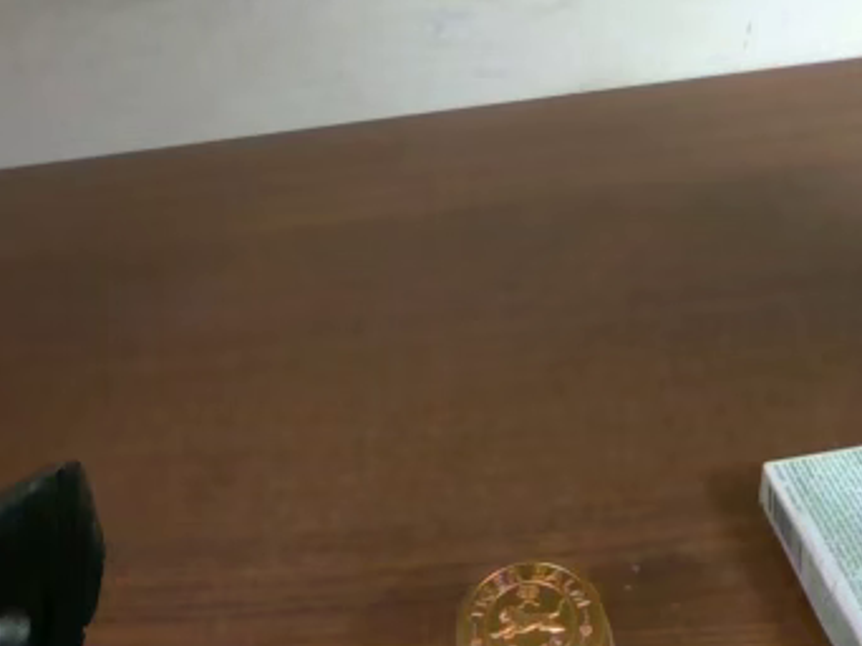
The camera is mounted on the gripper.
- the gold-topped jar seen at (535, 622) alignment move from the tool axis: 0.9 centimeters to the right, 11.0 centimeters down
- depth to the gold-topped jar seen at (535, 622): 20.5 centimeters
